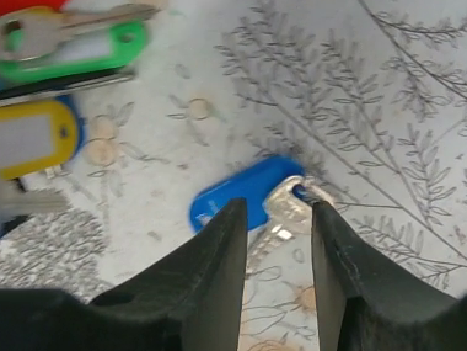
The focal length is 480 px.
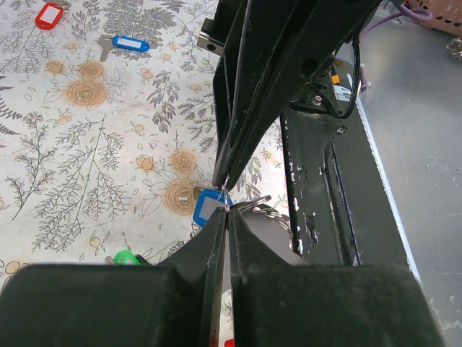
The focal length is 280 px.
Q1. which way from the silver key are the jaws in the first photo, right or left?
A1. right

